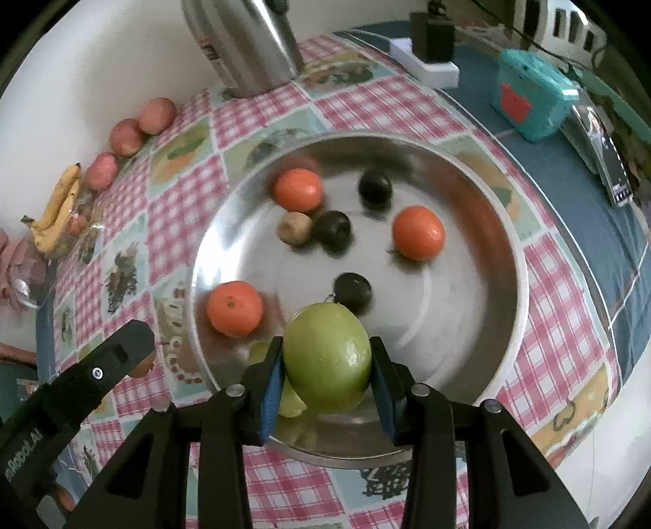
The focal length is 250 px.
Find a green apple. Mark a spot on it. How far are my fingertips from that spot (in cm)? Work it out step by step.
Where the fingertips would meet: at (326, 348), depth ≈ 12.9 cm
Green apple: at (327, 358), depth ≈ 9.1 cm
Ahead = object depth - fingertip depth = 9.1 - 12.9 = -3.8 cm
Right of the fingertips ≈ 0.0 cm
Down from the fingertips ≈ -0.7 cm
Total distance = sqrt(ahead^2 + right^2 + down^2) = sqrt((-3.8)^2 + 0.0^2 + (-0.7)^2) = 3.9 cm
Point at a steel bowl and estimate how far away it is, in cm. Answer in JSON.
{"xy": [516, 260], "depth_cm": 11.8}
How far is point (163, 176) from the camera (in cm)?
26.6
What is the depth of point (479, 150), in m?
0.177
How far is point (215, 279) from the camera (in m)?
0.182
